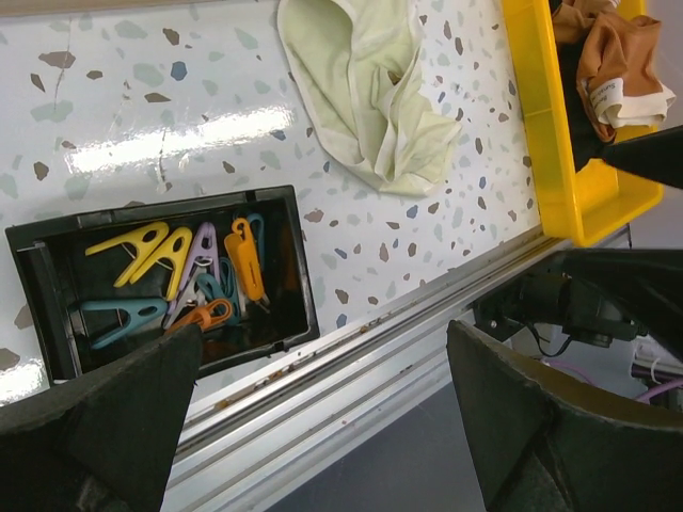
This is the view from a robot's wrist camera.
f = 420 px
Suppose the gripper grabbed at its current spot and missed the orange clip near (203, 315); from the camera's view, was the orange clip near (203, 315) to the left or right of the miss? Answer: Left.
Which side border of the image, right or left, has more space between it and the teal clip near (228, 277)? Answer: Right.
